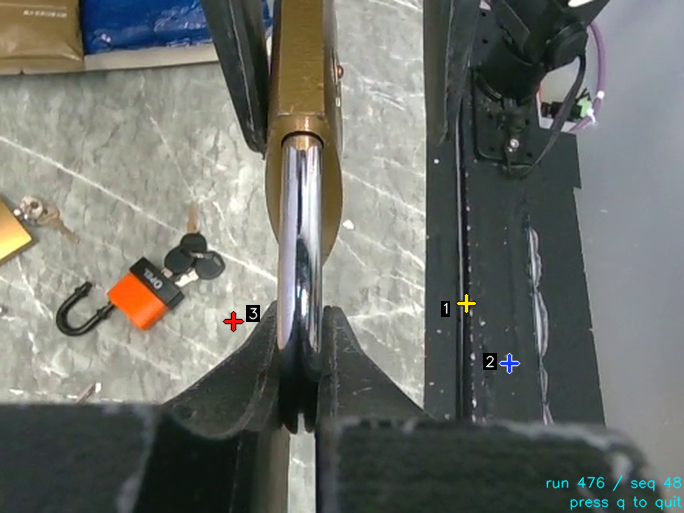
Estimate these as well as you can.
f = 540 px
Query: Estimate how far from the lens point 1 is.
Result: 47.7 centimeters
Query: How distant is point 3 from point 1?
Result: 20.3 centimeters
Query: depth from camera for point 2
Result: 45.8 centimeters
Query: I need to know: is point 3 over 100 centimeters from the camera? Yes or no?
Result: no
